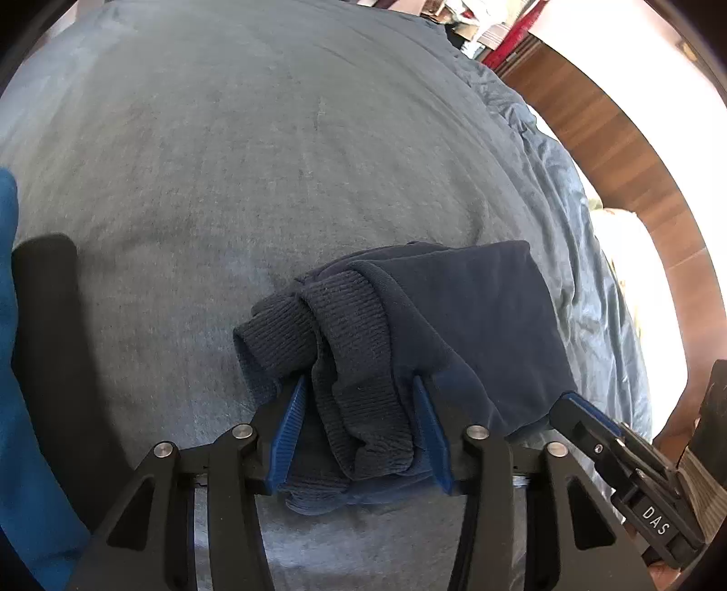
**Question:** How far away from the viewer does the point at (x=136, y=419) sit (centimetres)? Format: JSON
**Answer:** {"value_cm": 9.4}

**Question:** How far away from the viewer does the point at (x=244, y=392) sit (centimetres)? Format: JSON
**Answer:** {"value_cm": 12.4}

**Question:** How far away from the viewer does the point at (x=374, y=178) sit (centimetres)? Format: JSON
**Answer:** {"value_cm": 21.4}

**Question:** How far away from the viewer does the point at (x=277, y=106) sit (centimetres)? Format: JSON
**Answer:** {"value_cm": 19.7}

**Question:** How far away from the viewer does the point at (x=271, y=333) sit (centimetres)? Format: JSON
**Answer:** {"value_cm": 10.0}

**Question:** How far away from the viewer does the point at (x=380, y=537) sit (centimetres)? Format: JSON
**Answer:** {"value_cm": 12.1}

